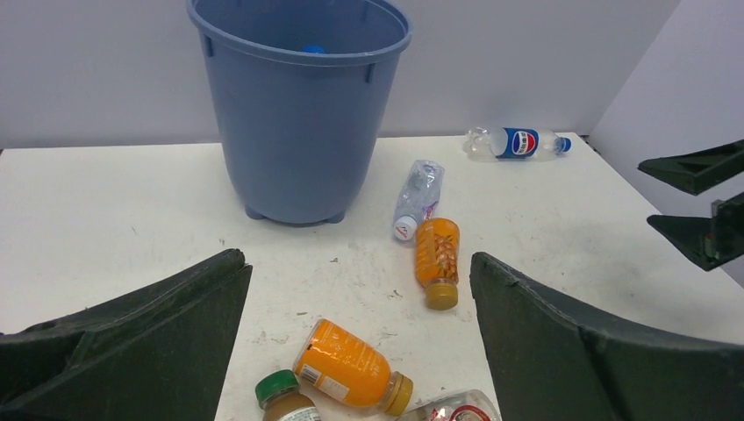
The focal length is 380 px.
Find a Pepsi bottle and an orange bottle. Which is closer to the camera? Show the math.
Pepsi bottle: at (494, 144), depth ≈ 74.7 cm
Orange bottle: at (438, 232), depth ≈ 50.7 cm
Compare the depths: 50.7 < 74.7
Answer: orange bottle
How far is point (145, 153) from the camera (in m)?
0.611
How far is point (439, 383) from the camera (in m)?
0.427
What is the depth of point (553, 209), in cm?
68.2
